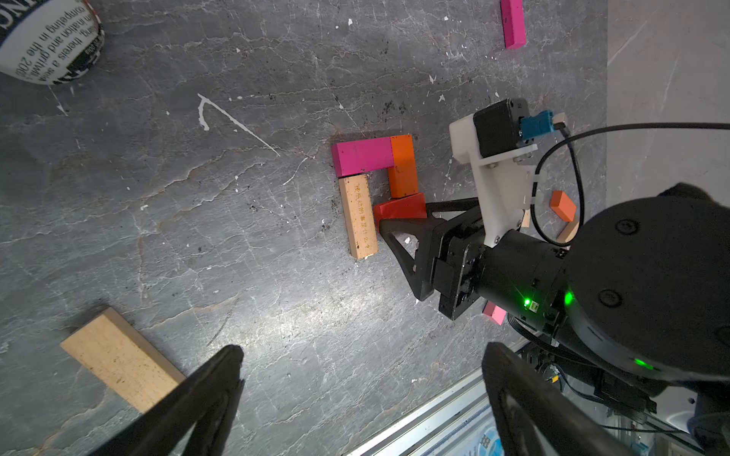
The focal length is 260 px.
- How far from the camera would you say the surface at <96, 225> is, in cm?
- 16.8 cm.
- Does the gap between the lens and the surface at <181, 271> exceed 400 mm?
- No
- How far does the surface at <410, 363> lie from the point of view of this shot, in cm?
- Close to 30.7 cm.
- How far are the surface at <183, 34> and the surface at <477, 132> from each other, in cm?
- It comes to 22.2 cm.
